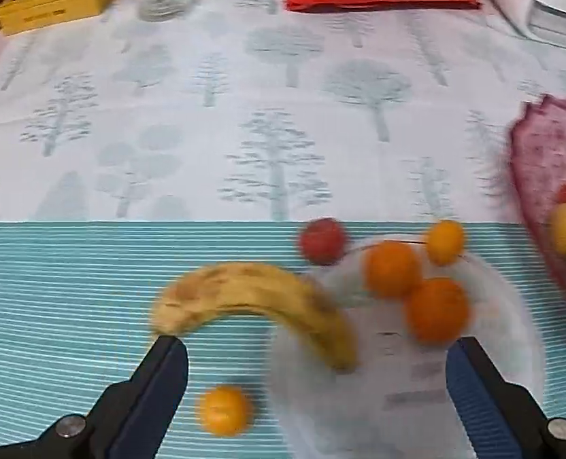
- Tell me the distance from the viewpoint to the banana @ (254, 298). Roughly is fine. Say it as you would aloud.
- Twenty-six centimetres.
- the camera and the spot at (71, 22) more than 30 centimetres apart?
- Yep.
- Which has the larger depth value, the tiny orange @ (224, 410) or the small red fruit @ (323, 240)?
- The small red fruit.
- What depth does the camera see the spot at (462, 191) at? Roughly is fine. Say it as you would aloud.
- Thirty-four centimetres.
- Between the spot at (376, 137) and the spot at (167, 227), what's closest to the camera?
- The spot at (167, 227).
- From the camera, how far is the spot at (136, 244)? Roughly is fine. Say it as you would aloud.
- Thirty-one centimetres.
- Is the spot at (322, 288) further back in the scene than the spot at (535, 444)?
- Yep.
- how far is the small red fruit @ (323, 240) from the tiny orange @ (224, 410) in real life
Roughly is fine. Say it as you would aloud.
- Thirteen centimetres.
